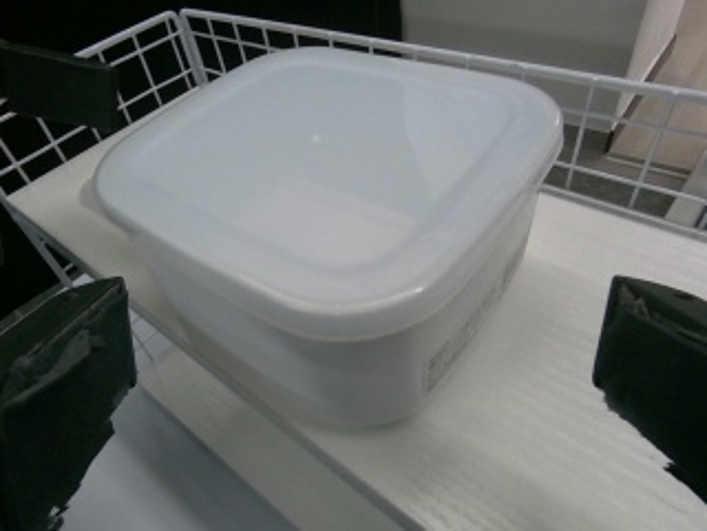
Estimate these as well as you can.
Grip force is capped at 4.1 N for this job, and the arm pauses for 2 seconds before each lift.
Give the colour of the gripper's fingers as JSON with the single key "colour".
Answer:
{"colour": "black"}
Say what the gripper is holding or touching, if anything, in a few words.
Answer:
Nothing
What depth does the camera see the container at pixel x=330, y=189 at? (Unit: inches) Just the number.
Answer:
5.1
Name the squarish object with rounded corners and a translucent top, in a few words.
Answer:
A lidded plastic container
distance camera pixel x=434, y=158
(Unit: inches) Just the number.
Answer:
5.3
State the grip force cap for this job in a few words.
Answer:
4.1 N
